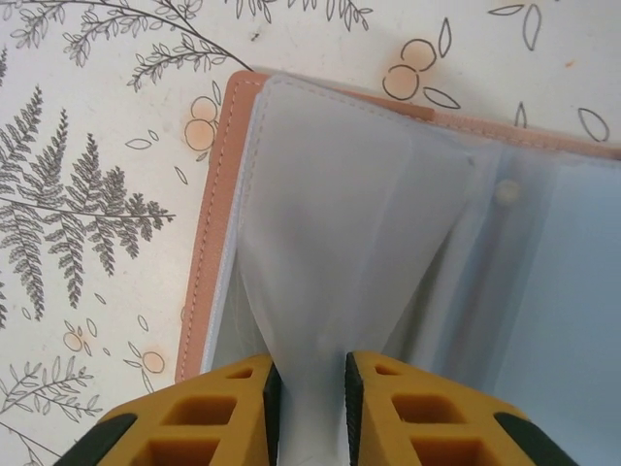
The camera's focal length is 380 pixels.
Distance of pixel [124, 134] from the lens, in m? Pixel [124, 134] sits about 0.124 meters away.
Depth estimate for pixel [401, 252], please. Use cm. That's 9.5 centimeters.
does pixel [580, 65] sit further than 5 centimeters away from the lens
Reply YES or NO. YES.
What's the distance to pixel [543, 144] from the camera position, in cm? Around 9.7 centimeters.
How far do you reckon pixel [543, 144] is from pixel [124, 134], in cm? ~12.4 centimeters
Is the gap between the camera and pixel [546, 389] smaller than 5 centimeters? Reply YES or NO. NO.
